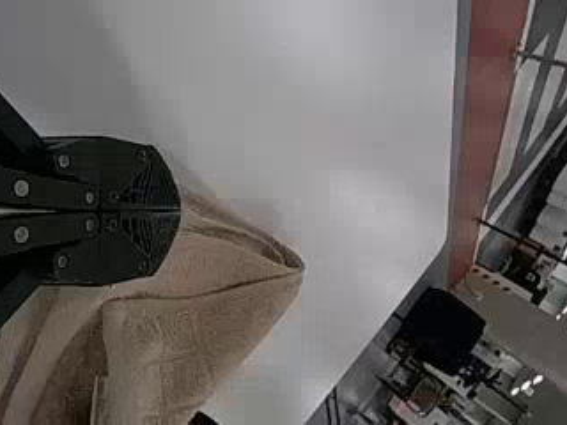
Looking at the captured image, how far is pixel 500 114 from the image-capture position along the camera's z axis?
3.194 m

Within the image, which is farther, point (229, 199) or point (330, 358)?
point (330, 358)

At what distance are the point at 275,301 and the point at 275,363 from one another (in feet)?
0.707

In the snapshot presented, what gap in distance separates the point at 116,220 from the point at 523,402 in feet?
20.462

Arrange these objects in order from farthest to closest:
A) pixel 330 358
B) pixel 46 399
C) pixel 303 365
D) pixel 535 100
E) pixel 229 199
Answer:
pixel 535 100
pixel 330 358
pixel 303 365
pixel 229 199
pixel 46 399

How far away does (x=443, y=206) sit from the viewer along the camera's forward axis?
2.237 ft

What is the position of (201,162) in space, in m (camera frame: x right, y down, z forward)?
(-0.052, -0.033, 0.251)

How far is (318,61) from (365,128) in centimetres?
10.9

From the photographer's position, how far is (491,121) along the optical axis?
3.159m

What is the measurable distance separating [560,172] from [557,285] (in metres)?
2.019

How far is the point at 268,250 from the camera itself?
308 mm

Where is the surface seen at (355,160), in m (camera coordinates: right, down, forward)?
(0.073, -0.053, 0.383)

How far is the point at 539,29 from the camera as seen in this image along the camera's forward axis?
2793mm

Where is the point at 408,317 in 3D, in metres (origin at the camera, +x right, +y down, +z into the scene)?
(1.330, 1.120, 3.992)

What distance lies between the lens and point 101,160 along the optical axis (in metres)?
0.136

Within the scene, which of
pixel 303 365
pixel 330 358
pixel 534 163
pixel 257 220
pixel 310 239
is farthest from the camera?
pixel 534 163

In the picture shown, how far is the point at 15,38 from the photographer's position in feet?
0.516

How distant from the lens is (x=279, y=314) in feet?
1.073

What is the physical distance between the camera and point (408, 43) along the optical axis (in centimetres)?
34.6

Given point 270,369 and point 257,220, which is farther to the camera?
point 270,369

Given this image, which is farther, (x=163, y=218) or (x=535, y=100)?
(x=535, y=100)

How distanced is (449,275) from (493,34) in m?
3.357

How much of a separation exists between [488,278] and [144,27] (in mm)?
6176
